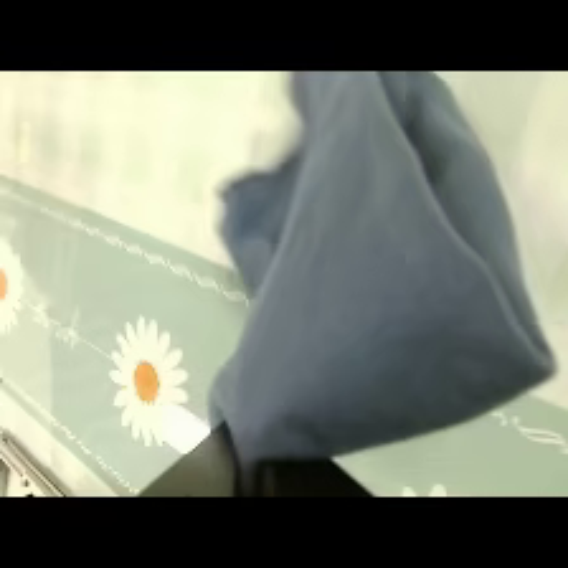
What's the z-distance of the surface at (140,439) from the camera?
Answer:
581 millimeters
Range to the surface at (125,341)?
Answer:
589 millimeters
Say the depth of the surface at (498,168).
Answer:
317 millimeters
